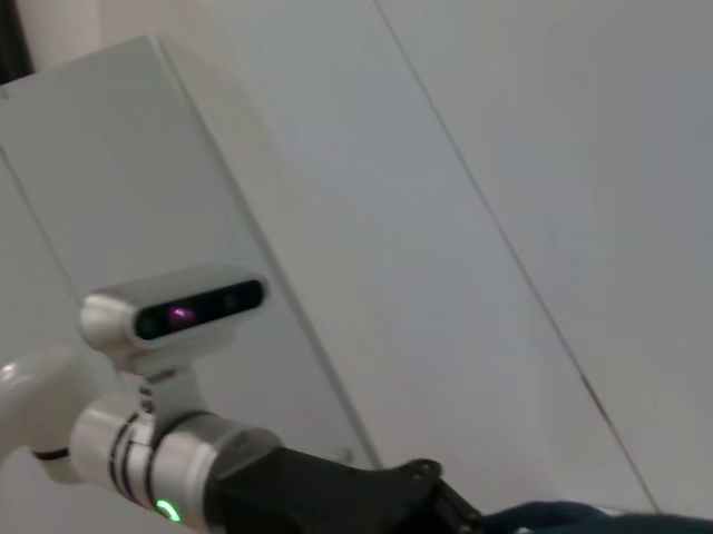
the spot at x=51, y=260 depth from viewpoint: 111.7 centimeters.
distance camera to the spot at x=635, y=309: 48.8 centimeters.
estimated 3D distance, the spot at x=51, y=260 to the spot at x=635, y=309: 94.8 centimeters.
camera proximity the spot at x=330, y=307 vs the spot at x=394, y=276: The spot at x=394, y=276.
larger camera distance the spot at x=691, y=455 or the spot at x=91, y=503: The spot at x=91, y=503.
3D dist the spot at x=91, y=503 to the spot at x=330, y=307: 48.7 centimeters.
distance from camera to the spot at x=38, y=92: 117.1 centimeters.
